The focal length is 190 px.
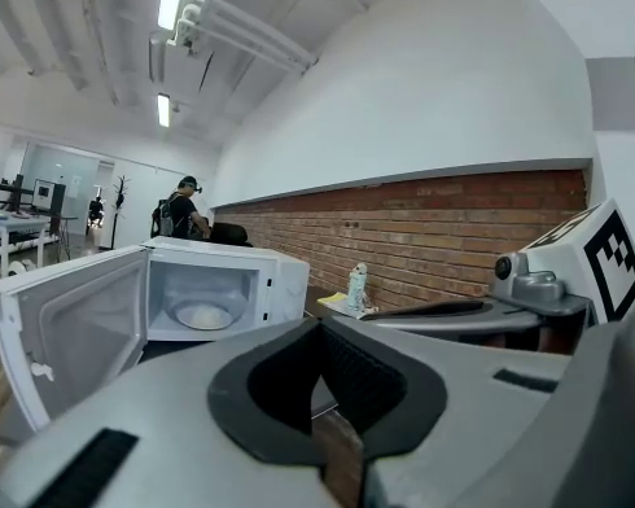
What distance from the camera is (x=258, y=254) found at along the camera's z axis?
573 millimetres

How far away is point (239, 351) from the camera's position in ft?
0.24

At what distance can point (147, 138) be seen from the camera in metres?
2.95

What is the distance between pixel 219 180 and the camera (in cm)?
368.4

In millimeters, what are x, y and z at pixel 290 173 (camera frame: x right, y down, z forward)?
(-219, -657, 1497)

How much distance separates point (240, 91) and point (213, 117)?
1.12 m

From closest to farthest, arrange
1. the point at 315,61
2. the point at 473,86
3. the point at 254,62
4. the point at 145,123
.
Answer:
the point at 473,86
the point at 315,61
the point at 254,62
the point at 145,123

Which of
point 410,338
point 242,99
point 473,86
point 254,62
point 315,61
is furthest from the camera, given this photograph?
point 242,99

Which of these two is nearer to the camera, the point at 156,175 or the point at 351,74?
the point at 351,74

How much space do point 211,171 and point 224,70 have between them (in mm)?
2625

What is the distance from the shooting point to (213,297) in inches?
27.00

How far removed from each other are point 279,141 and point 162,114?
9.213 ft

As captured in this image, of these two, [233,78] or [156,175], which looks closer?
[233,78]

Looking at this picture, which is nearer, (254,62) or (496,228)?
(496,228)

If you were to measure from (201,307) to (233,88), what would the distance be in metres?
3.18

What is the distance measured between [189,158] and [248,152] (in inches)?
94.00

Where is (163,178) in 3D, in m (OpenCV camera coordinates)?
(-3.355, -1.530, 3.395)

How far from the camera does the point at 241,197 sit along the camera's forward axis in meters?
2.40

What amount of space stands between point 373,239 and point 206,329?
34.48 inches

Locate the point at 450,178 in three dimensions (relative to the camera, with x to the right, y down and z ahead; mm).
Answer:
(594, -318, 730)

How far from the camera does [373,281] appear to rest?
1038mm

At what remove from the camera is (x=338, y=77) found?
1.11 metres

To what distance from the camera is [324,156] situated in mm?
1191
